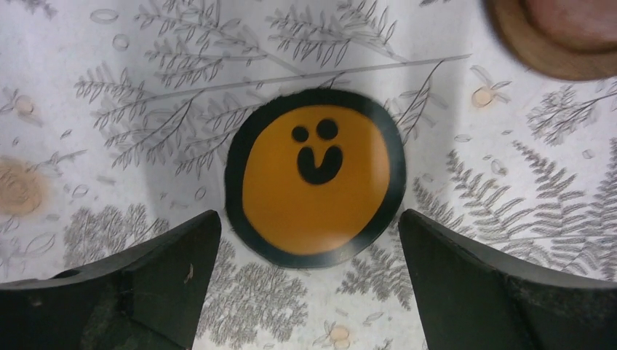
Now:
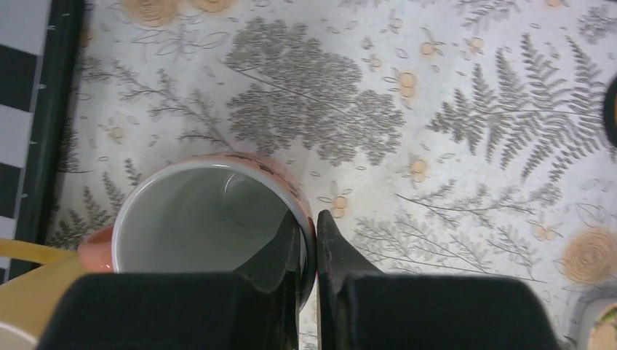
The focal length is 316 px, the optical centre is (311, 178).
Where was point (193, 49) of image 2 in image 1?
[22, 259]
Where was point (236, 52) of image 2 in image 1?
[73, 251]
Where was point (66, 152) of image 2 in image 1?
out of view
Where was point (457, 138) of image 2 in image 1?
[381, 296]
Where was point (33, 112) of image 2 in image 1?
out of view
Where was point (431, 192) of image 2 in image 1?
out of view
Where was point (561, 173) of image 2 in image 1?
hidden
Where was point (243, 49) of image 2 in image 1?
[80, 247]
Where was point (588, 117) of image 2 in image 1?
[562, 238]
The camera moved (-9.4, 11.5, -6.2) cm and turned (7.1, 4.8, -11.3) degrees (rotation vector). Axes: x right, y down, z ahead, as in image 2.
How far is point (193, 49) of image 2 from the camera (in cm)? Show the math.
In image 1: (22, 259)
Lens distortion: small
Corrected for the turn = (22, 259) rotated by (-7.1, -4.8, 11.3) degrees = (-57, 242)
Parallax in x = -57 - 193 = -250 px
Pixels from centre = -57 - 311 = -368 px
Depth = (focal length · move right - pixels from centre · move ahead) / parallax = (316 · (-9.4) - (-368) · (-6.2)) / (-250) = (-2970.4 - 2281.6) / (-250) = -5252 / (-250) = 21.0 cm
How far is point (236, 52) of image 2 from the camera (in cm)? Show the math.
In image 1: (73, 251)
Lens distortion: small
Corrected for the turn = (73, 251) rotated by (-7.1, -4.8, 11.3) degrees = (6, 244)
Parallax in x = 6 - 236 = -230 px
Pixels from centre = 6 - 311 = -305 px
Depth = (focal length · move right - pixels from centre · move ahead) / parallax = (316 · (-9.4) - (-305) · (-6.2)) / (-230) = (-2970.4 - 1891) / (-230) = -4861.4 / (-230) = 21.1 cm
